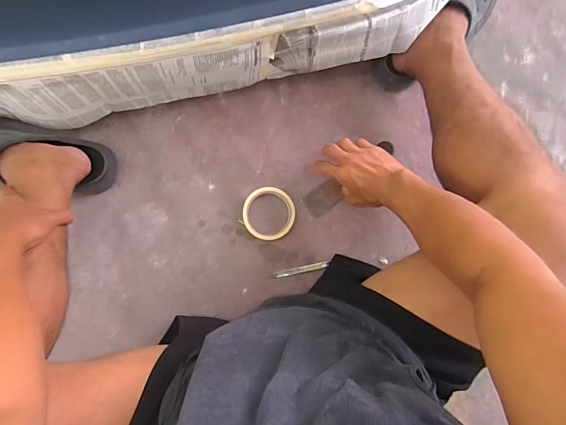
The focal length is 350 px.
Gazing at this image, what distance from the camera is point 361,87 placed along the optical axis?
0.689 metres

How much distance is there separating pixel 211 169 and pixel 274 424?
1.531ft

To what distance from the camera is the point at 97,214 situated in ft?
1.993

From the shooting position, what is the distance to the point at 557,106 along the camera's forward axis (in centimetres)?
72.4

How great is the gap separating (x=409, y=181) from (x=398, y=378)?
0.831ft

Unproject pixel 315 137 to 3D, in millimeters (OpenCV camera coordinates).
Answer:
(61, -142, 672)

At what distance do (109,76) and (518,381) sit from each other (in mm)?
553

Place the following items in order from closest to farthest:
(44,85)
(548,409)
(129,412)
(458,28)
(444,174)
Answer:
(548,409), (129,412), (44,85), (444,174), (458,28)

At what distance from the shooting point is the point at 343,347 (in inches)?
15.80

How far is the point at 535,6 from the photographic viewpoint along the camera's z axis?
2.450 ft

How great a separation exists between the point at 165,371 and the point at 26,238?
23.3 cm

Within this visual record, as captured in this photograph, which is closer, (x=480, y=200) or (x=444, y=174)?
(x=480, y=200)

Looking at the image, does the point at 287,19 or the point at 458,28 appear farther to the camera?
the point at 458,28

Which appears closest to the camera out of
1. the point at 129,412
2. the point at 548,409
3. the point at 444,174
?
the point at 548,409

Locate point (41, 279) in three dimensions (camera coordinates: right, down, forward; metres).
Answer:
(-0.299, 0.082, 0.422)

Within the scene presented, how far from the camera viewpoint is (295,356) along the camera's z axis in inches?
14.47

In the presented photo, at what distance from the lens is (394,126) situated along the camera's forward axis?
0.691 meters

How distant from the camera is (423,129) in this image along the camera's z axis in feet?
2.247

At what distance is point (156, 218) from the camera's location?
2.063ft

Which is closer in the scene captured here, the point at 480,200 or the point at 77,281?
the point at 480,200

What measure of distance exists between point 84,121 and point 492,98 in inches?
25.41

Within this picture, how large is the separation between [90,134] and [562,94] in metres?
0.913

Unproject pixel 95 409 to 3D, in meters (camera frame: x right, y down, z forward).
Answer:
(-0.205, 0.214, 0.374)
